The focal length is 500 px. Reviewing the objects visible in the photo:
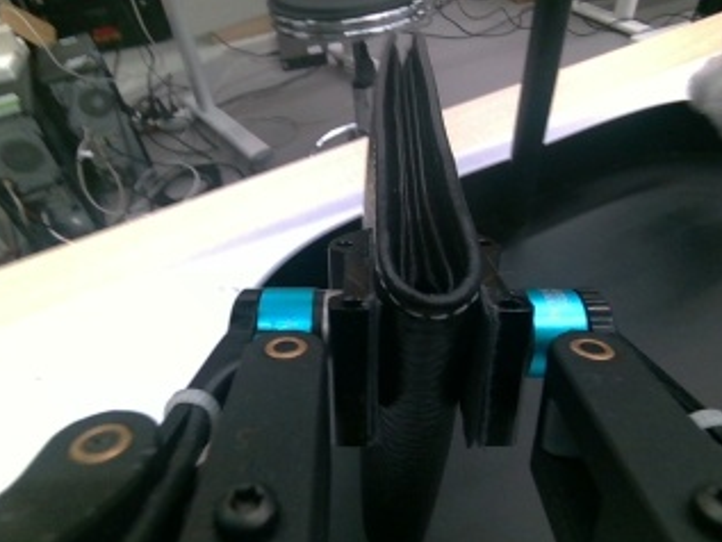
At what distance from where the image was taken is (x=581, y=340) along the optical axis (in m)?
0.075

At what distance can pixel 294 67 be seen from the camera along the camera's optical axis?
6.270 feet

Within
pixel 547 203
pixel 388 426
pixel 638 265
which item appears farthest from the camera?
pixel 547 203

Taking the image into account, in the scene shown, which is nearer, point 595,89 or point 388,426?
point 388,426

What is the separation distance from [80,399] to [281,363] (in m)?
0.149

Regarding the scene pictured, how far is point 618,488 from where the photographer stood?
0.053 metres

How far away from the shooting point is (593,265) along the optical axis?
20.5 centimetres

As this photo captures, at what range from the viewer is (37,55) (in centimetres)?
128.9

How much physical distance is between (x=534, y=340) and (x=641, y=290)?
0.139 metres

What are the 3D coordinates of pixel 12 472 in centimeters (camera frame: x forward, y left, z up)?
(16.6, 11.7, -6.8)

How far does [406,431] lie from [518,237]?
5.73 inches

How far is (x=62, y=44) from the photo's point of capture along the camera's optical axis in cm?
134.0

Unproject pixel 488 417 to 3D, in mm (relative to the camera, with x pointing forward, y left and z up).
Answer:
(85, -22, -26)

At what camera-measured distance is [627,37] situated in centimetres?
189.5

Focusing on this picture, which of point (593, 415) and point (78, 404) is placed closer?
point (593, 415)

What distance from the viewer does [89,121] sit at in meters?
1.286

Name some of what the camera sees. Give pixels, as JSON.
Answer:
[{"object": "folded black leather wallet", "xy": [420, 201]}]

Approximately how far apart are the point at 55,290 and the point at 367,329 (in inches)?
8.52
